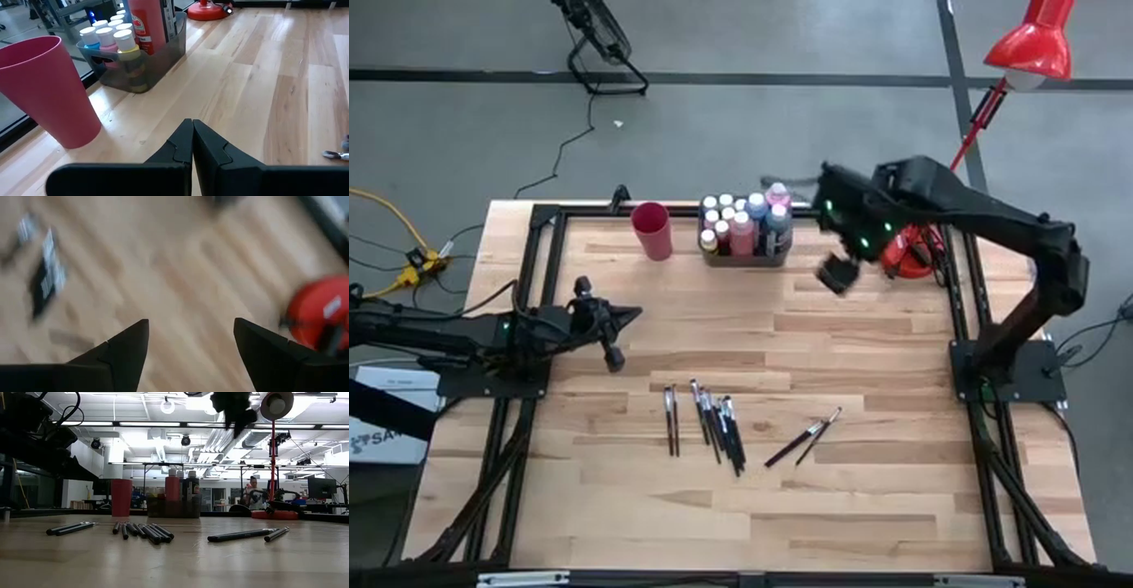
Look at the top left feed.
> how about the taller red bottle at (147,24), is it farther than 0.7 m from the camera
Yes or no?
No
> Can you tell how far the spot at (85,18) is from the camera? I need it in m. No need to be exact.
3.37 m
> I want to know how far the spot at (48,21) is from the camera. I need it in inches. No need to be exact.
128 in
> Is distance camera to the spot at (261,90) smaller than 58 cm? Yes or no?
Yes
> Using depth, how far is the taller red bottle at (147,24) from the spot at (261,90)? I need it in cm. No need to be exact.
21 cm
